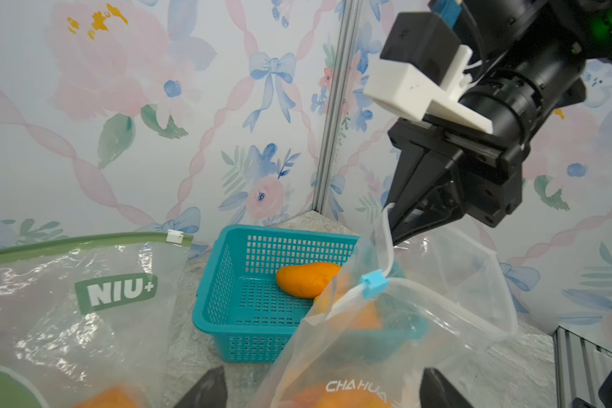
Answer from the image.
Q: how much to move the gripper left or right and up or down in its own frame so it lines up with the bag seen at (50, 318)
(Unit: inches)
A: The gripper should go 7.9 in left and 2.5 in down.
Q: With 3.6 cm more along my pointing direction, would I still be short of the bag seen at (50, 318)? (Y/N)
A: Y
